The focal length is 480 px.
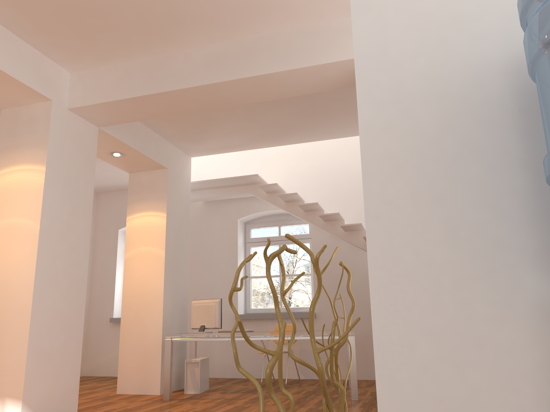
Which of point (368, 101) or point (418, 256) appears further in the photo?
point (368, 101)

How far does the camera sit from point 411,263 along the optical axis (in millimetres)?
1134

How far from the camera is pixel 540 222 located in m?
1.07

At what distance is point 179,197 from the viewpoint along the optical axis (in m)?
6.94

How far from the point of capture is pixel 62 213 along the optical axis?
15.1ft

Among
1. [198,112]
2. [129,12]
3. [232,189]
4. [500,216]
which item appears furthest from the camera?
[232,189]

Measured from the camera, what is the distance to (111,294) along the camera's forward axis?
8715 millimetres

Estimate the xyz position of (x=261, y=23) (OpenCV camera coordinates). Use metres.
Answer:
(-0.11, -1.60, 4.16)

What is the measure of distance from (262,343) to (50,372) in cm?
393

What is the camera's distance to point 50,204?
4.48m

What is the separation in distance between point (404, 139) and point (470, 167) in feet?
0.56

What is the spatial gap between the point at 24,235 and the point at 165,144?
106 inches

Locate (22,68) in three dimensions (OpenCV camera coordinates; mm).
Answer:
(-2278, -1242, 4293)

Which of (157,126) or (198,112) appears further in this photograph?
(157,126)

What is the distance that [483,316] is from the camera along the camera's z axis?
1.06 metres

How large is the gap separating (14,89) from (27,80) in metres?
0.17

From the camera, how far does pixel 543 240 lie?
106 centimetres

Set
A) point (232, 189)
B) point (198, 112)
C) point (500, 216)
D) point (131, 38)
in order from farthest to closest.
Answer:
point (232, 189) → point (198, 112) → point (131, 38) → point (500, 216)

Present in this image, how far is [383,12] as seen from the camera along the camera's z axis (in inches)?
51.3

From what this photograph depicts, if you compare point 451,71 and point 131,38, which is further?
point 131,38

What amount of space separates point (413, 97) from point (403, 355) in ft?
2.09

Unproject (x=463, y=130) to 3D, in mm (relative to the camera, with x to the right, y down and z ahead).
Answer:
(463, -186, 1169)

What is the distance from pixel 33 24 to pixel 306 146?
16.2 feet
